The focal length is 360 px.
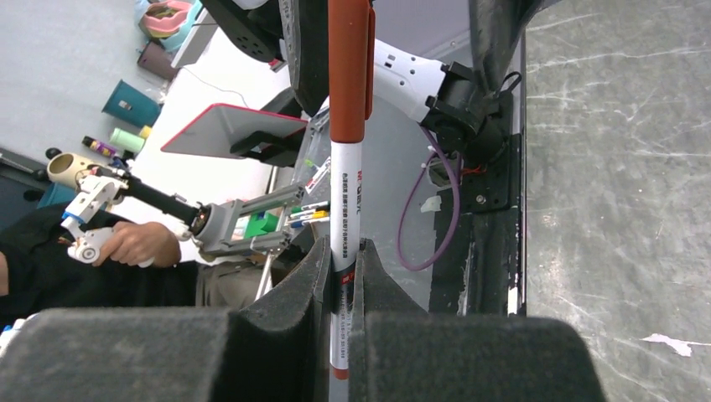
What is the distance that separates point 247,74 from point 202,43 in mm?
1829

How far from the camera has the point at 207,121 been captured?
983 mm

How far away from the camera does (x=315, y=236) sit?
742mm

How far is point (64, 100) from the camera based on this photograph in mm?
2282

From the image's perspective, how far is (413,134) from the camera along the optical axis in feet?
2.200

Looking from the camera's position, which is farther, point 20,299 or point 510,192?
point 20,299

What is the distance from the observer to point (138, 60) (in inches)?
101.57

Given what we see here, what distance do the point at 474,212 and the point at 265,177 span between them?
1.685 m

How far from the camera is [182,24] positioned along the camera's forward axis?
2.653 m

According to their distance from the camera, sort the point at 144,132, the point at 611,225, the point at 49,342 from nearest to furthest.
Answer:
the point at 49,342, the point at 611,225, the point at 144,132

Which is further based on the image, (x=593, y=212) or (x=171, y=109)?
(x=171, y=109)

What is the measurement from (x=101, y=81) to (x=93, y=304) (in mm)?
2136

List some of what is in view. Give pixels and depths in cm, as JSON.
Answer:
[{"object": "capped marker", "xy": [348, 179], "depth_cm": 11.4}]

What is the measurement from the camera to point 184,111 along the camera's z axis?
2.430 meters

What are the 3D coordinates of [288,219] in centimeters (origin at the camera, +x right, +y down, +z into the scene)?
(-17.1, 4.7, 84.2)

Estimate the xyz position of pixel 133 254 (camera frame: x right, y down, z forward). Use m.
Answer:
(-0.544, 0.131, 0.860)

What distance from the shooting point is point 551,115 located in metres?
0.492

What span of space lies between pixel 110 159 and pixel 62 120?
352 mm
